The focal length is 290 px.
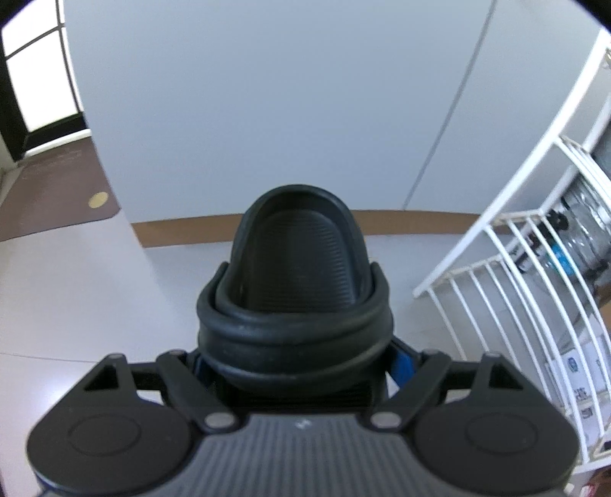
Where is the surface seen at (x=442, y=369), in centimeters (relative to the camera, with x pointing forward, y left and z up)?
(8.1, -4.5, -3.3)

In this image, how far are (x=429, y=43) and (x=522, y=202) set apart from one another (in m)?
0.447

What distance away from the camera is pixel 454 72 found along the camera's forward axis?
0.827 ft

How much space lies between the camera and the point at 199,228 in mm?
454

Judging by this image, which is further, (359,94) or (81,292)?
(81,292)

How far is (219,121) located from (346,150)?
170 millimetres

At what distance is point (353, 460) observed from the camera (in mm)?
47

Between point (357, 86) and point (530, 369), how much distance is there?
0.602m

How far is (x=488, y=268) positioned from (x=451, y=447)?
60.4cm

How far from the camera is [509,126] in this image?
32.4 cm

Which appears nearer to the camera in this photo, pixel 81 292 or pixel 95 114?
pixel 95 114

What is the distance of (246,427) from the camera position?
57 mm

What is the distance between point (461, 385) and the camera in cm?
8.4

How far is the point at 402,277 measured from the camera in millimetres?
502

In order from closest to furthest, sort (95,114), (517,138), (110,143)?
(95,114)
(110,143)
(517,138)

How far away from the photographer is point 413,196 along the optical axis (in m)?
0.452

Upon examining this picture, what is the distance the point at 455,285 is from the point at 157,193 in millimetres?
542

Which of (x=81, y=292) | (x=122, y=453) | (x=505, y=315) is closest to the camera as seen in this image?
(x=122, y=453)

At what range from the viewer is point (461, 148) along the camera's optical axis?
0.365m

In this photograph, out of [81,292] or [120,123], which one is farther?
[81,292]

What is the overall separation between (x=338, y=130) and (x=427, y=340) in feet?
1.177

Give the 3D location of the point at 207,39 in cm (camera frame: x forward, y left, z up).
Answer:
(19.8, 9.4, 22.4)

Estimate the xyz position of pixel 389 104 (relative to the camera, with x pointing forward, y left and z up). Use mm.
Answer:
(296, -106, 202)
